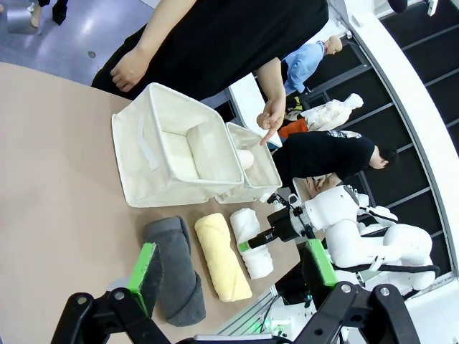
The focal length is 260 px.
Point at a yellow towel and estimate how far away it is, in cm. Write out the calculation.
Location: (232, 287)
Edge pixels: (207, 264), (235, 254)
Apparent size = sqrt((235 - 207)^2 + (264 - 254)^2) = 30 px
Physical size ≈ 7.0 cm
Depth = focal length * physical size / apparent size = 260 * 7.0 / 30 = 60.7 cm
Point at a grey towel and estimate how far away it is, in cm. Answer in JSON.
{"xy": [181, 299], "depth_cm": 41.8}
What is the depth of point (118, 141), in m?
0.513
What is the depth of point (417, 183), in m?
3.675
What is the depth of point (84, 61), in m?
1.496
